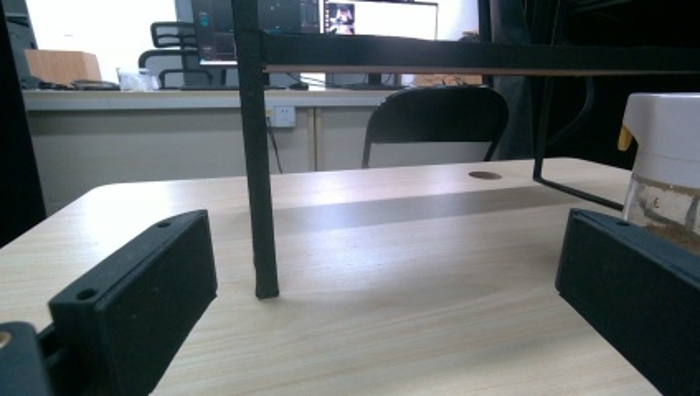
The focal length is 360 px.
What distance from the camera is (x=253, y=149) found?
0.800 feet

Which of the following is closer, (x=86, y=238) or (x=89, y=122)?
(x=86, y=238)

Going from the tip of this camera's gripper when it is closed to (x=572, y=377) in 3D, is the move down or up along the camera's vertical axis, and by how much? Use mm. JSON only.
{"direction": "down", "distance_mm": 84}

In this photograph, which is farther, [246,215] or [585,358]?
[246,215]

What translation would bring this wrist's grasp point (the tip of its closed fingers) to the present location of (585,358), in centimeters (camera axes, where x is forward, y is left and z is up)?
(8.2, -12.0, -8.1)

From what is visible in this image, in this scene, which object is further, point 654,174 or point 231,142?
point 231,142

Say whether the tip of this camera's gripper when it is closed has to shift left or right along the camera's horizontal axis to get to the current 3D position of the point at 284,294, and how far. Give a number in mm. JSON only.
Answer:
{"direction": "left", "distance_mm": 54}

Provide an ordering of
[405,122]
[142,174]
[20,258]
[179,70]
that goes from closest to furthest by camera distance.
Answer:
1. [20,258]
2. [405,122]
3. [142,174]
4. [179,70]

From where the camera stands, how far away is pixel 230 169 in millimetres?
1635

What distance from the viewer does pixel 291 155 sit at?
1720mm

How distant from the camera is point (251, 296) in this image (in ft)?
0.80

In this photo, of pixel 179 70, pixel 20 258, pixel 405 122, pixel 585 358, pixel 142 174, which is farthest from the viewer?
pixel 179 70

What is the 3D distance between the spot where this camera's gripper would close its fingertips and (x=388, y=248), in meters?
0.22

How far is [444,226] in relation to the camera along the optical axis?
37.8 centimetres

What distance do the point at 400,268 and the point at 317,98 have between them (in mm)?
1468

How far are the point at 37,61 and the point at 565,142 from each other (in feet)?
12.40

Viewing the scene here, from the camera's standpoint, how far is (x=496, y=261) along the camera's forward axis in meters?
0.31

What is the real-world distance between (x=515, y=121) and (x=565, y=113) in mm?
213

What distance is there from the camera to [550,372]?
0.19 meters

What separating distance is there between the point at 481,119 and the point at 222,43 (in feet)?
4.49

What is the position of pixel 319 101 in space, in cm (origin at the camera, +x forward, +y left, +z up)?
(165.6, 14.1, 44.8)

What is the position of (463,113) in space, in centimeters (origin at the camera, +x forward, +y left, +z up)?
(107.5, -33.8, 25.6)

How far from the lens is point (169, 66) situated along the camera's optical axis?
228.3 cm

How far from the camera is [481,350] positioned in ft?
0.66

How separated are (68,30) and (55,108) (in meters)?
2.09

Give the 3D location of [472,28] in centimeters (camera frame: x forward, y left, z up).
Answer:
(205.2, -70.6, 97.5)

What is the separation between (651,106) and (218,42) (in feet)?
6.28
